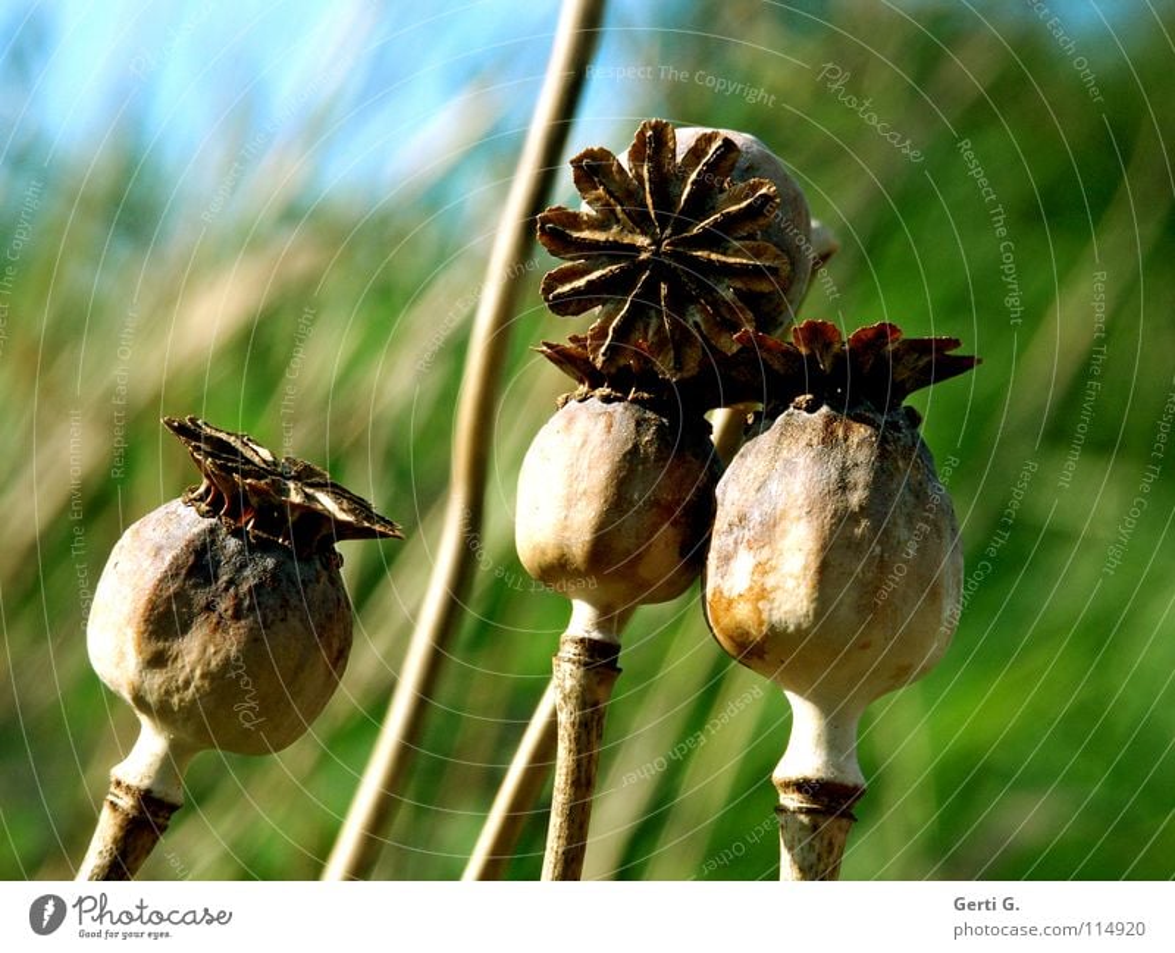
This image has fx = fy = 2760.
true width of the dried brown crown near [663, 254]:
3.4 cm
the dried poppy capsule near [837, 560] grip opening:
3.2 cm
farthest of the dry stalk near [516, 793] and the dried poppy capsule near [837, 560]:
the dry stalk
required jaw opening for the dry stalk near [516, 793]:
0.6 cm
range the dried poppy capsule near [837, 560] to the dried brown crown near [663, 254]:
5.2 cm
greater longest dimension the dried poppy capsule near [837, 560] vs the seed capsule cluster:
the seed capsule cluster
